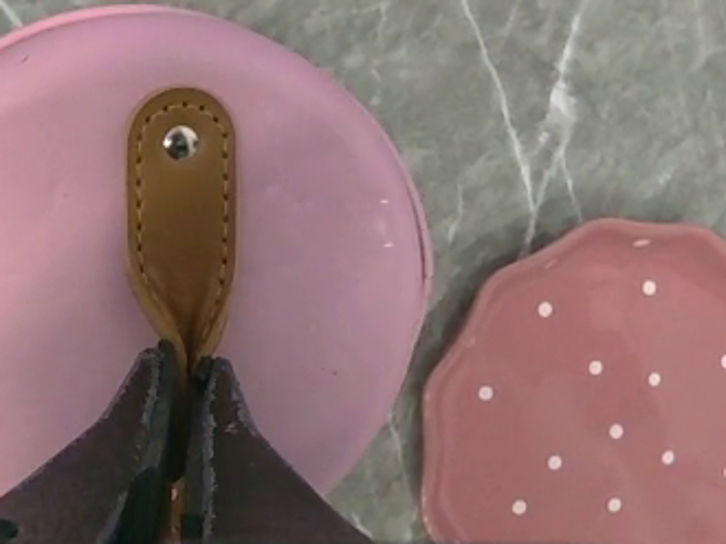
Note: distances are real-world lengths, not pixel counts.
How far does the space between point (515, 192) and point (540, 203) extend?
13 mm

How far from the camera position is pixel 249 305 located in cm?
15.4

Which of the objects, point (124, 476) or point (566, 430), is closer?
point (124, 476)

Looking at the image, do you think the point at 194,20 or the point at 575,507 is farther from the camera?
the point at 575,507

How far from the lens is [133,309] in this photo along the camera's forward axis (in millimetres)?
147

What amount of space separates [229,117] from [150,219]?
0.022 m

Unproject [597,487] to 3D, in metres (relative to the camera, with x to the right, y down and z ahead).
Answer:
(0.100, 0.094, 0.395)

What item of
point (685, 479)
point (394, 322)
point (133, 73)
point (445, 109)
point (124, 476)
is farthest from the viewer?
point (685, 479)

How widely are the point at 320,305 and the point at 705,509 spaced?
31.7 centimetres

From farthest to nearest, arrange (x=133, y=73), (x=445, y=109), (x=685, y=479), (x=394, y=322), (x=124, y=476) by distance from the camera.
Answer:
(x=685, y=479) > (x=445, y=109) > (x=394, y=322) > (x=133, y=73) > (x=124, y=476)

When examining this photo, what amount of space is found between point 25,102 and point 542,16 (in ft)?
0.988

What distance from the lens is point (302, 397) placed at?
162 mm

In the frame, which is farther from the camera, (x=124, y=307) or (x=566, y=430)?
(x=566, y=430)

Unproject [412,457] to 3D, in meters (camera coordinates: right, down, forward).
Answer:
(0.020, 0.078, 0.374)

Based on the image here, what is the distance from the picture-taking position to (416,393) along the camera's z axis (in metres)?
0.373

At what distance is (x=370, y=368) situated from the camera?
0.166m

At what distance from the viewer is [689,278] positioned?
40.5 centimetres

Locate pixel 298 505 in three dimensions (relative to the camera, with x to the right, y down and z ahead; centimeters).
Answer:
(-0.6, 2.3, 8.4)

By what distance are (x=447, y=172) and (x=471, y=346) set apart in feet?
0.244

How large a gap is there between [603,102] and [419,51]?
0.090 meters

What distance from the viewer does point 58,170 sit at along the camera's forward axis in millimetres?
139

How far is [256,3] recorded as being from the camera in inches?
13.72

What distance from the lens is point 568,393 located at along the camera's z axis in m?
0.389
